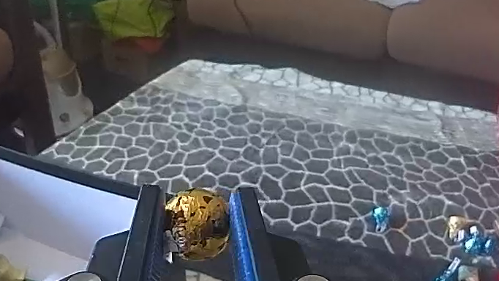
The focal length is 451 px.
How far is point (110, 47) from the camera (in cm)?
171.3
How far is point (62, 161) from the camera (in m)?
0.58
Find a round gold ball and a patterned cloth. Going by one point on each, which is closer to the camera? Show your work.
Round gold ball: pixel (197, 223), depth ~ 11.7 cm
Patterned cloth: pixel (279, 137), depth ~ 61.5 cm
Compare the depths: 11.7 < 61.5
Answer: round gold ball
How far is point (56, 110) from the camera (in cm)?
137.5
